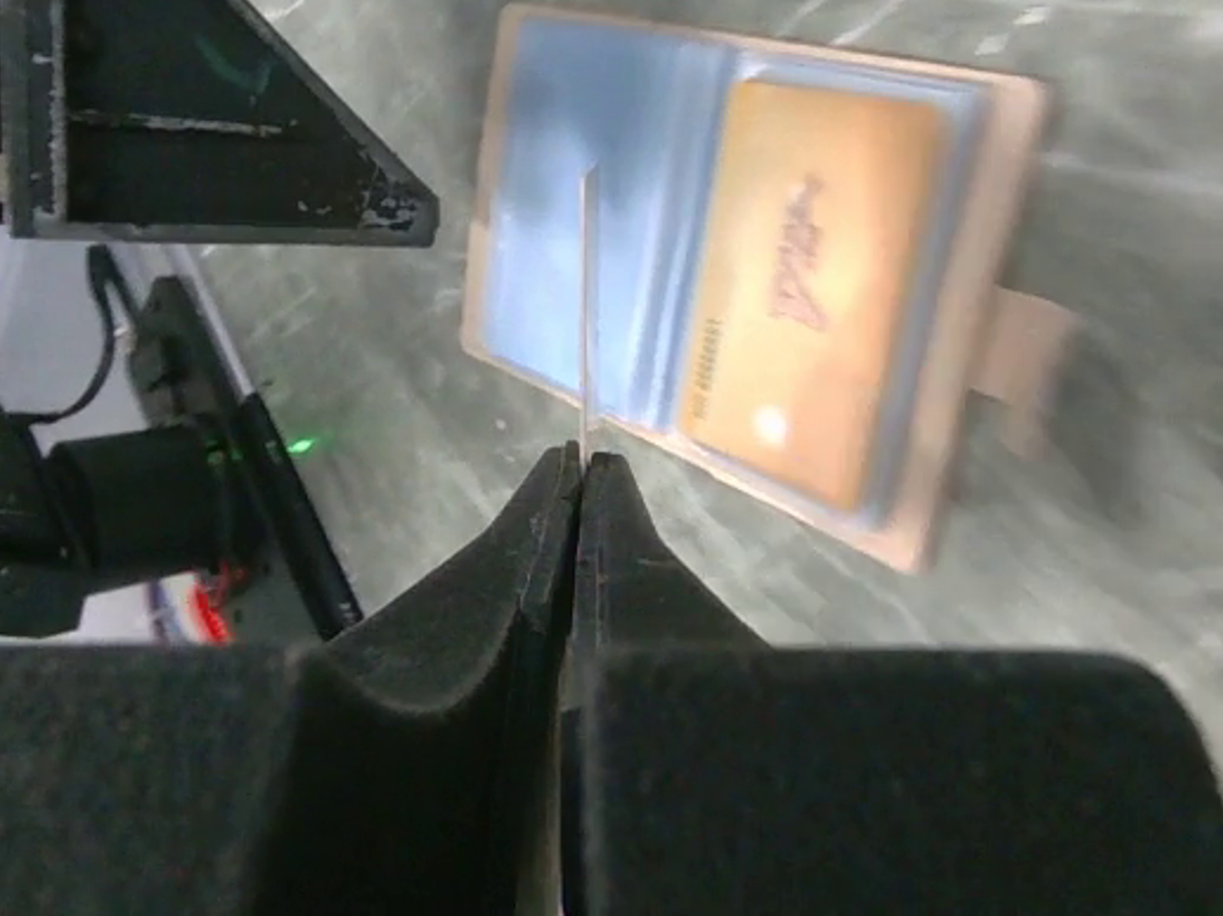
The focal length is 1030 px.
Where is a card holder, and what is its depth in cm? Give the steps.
Pixel: (810, 171)
Opposite edges: (739, 485), (803, 45)
Apparent span = sqrt((803 - 739)^2 + (485 - 45)^2) = 445 px
True span: about 10.3 cm
Depth = focal length * true span / apparent span = 1030 * 10.3 / 445 = 23.8 cm
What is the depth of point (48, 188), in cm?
19.8
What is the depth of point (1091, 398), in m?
0.193
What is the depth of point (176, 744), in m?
0.031
